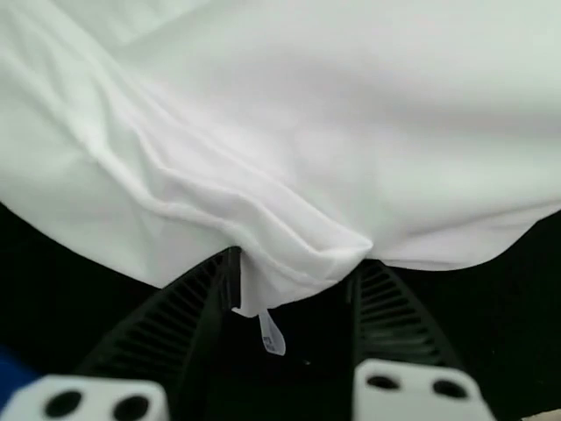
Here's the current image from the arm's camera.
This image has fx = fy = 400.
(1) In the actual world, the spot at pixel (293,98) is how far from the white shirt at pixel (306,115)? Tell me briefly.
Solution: I get 7 millimetres.
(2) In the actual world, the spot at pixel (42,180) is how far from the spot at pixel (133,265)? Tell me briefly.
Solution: I get 45 millimetres.
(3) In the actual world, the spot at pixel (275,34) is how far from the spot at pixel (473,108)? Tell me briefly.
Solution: I get 66 millimetres.
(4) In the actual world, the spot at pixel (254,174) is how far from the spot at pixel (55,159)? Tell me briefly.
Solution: I get 73 millimetres.
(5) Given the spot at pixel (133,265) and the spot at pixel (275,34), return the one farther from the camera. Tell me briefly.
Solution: Farther: the spot at pixel (133,265)
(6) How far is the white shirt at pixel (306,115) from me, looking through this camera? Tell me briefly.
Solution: It's about 133 millimetres away.
